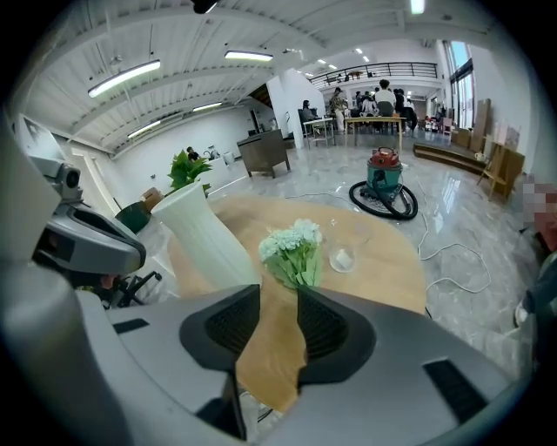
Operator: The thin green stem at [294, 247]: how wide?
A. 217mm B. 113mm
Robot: B.
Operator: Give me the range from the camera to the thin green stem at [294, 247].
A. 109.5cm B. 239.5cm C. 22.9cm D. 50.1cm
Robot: C.
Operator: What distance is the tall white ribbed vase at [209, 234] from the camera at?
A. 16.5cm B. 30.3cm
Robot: A.
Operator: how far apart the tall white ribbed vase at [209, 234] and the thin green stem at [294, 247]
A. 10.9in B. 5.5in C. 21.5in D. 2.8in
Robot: B.
